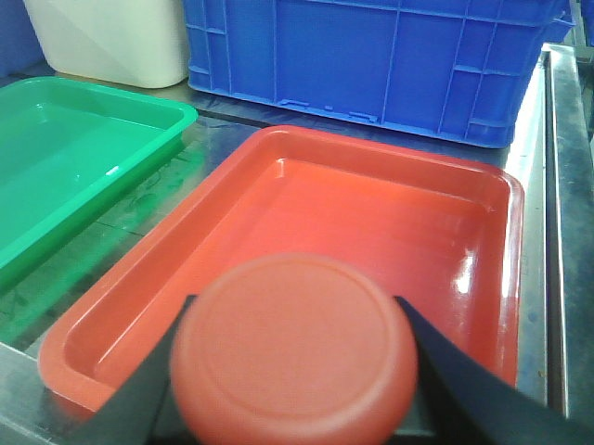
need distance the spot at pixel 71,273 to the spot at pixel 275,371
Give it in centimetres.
approx. 33.4 cm
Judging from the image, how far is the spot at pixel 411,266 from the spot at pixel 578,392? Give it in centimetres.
approx. 13.7 cm
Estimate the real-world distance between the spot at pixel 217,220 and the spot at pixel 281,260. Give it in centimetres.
approx. 31.5 cm
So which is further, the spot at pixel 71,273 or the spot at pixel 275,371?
the spot at pixel 71,273
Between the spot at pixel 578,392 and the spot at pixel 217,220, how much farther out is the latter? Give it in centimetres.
approx. 14.3 cm
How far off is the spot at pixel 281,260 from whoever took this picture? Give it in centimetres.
approx. 9.6 cm
